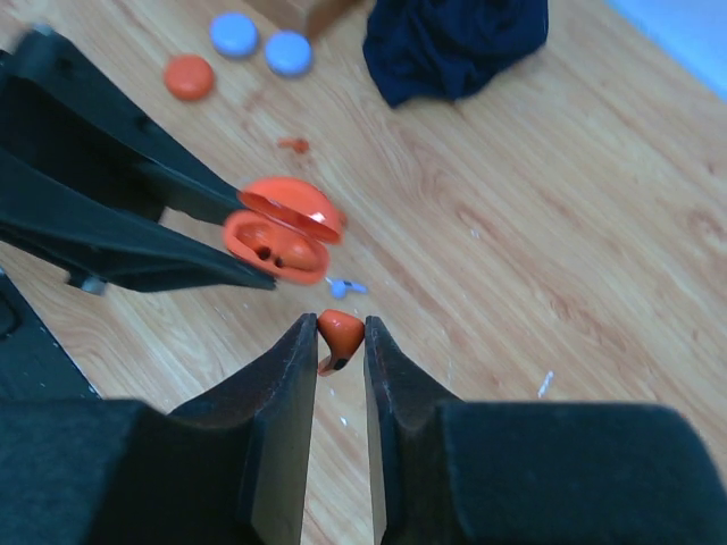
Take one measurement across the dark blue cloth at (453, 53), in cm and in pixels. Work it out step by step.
Physical size: about 17.5 cm
Opposite edges: (364, 53), (529, 53)
Size in the image = 529 - 364 = 165 px
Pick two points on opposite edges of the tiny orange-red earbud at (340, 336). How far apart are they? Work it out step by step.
Physical size: about 2.0 cm
Opposite edges: (340, 311), (341, 368)
Size in the image = sqrt((341 - 340)^2 + (368 - 311)^2) = 57 px
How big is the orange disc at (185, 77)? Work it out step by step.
Physical size: about 4.9 cm
Opposite edges: (164, 77), (214, 77)
Size in the image = 214 - 164 = 50 px
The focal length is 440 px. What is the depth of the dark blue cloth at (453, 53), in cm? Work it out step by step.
Depth = focal length * physical size / size in the image = 440 * 17.5 / 165 = 46.7 cm
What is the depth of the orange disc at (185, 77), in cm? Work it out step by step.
Depth = focal length * physical size / size in the image = 440 * 4.9 / 50 = 43.1 cm
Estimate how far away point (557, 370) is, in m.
0.408
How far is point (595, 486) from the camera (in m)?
0.031
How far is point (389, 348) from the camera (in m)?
0.113
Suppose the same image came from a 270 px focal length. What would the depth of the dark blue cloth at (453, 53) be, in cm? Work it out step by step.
Depth = focal length * physical size / size in the image = 270 * 17.5 / 165 = 28.6 cm
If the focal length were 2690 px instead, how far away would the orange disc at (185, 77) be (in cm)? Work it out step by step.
Depth = focal length * physical size / size in the image = 2690 * 4.9 / 50 = 263.6 cm
